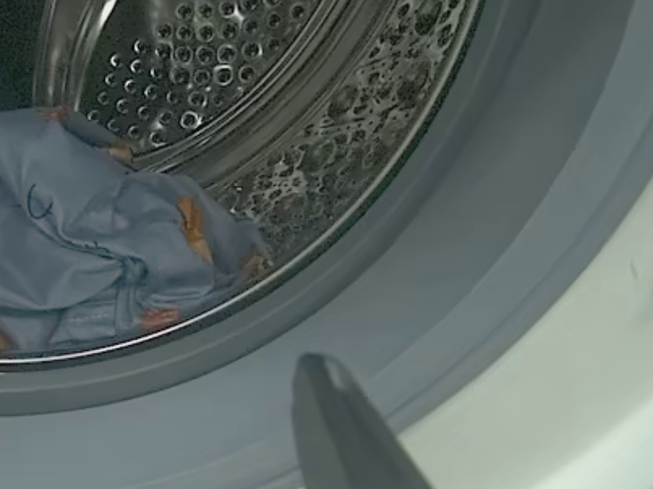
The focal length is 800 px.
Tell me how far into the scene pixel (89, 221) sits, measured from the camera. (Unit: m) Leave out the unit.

0.283

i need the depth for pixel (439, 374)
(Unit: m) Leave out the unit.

0.238

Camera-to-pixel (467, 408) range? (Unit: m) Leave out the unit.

0.255

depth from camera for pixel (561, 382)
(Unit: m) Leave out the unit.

0.259

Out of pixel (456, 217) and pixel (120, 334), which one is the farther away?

pixel (120, 334)

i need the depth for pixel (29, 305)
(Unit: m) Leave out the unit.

0.271

